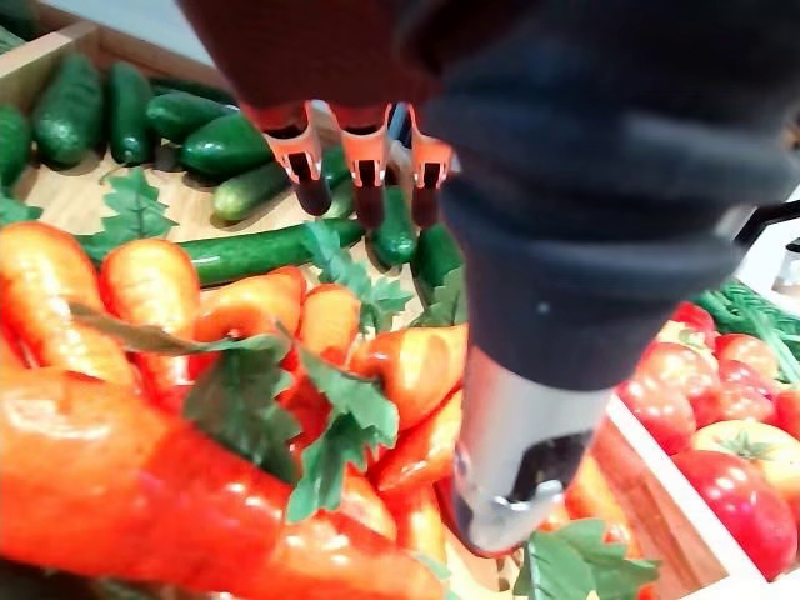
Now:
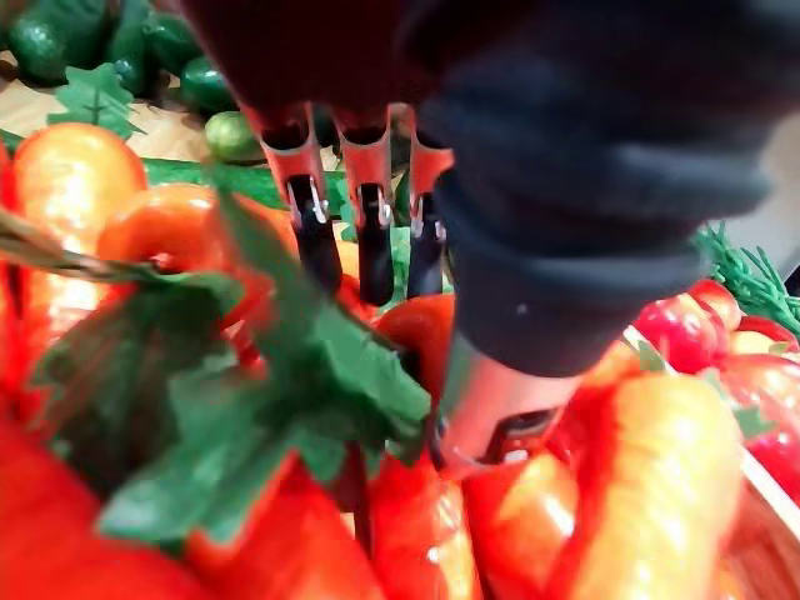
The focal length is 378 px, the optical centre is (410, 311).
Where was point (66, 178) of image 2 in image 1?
[152, 288]
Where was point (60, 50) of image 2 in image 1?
[82, 141]
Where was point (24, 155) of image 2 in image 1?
[110, 270]
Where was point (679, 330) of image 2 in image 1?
hidden
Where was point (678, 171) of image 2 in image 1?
on the gripper
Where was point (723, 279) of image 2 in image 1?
hidden
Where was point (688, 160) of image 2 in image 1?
on the gripper
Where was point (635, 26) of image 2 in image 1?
on the gripper
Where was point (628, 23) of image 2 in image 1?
on the gripper
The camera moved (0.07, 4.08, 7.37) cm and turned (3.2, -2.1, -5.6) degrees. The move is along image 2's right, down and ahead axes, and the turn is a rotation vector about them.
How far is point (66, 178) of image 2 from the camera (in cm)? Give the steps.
Same point in image 1: (152, 288)
Lens distortion: small
Without the rotation = (152, 288) rotated by (-3.2, 2.1, 5.6) degrees = (175, 286)
Shift in x = 175 - 66 = 109 px
Pixels from centre = 175 - 410 = -235 px
Depth = (focal length × move right - pixels from centre × move ahead) / shift = (378 × 0.07 - (-235) × 7.37) / 109 = (26.46 - (-1731.95)) / 109 = 1758.41 / 109 = 16.1 cm
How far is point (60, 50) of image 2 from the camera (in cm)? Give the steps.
Same point in image 1: (82, 141)
Lens distortion: small
Without the rotation = (82, 141) rotated by (-3.2, 2.1, 5.6) degrees = (129, 142)
Shift in y = 142 - 50 = 92 px
Pixels from centre = 142 - 311 = -169 px
Depth = (focal length × move down - pixels from centre × move ahead) / shift = (378 × 4.08 - (-169) × 7.37) / 92 = (1542.24 - (-1245.53)) / 92 = 2787.77 / 92 = 30.3 cm
